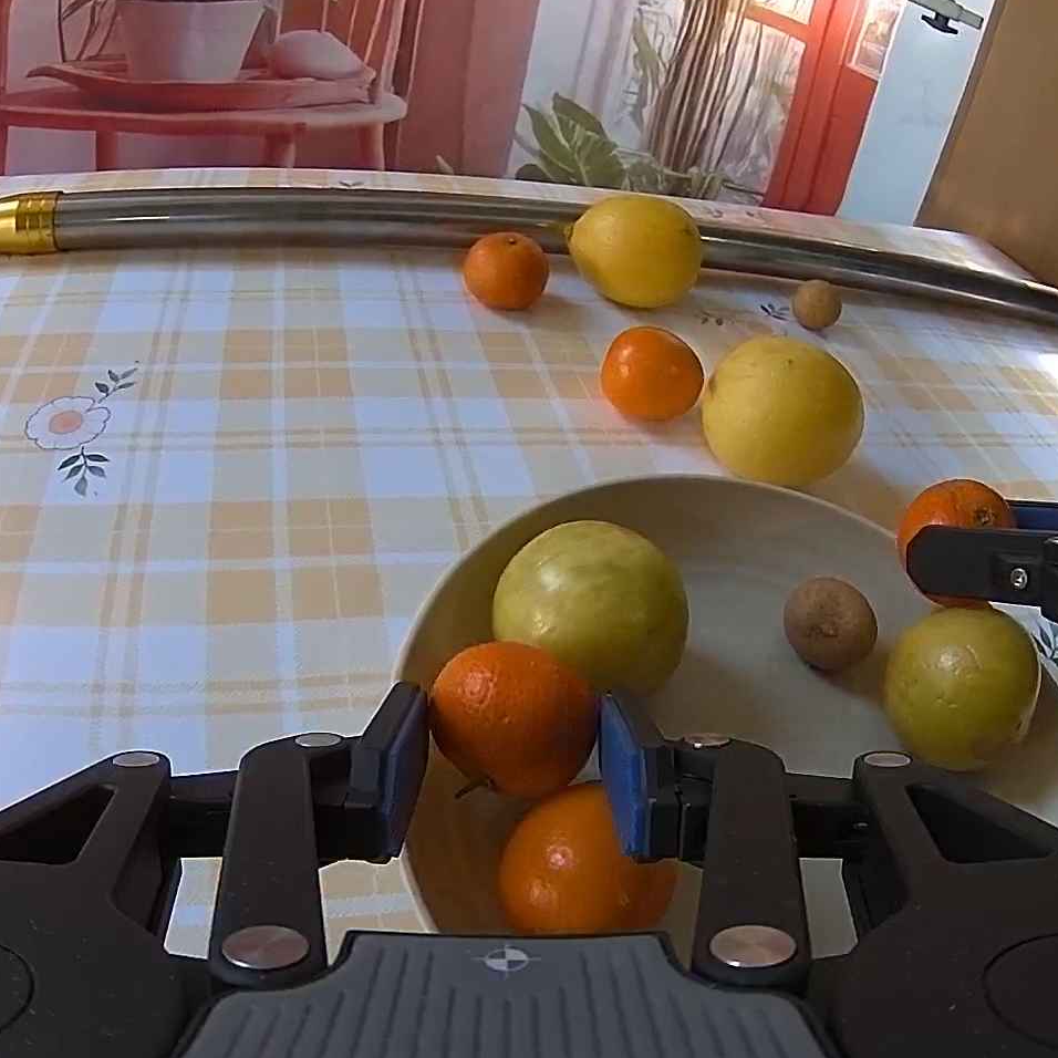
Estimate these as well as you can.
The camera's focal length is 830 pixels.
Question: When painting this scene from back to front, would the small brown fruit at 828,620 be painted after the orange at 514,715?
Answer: no

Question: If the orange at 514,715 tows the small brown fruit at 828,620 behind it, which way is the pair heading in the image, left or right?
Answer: left

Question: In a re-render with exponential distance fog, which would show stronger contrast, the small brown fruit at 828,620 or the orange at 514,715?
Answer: the orange

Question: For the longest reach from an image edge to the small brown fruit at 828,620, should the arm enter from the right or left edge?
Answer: left

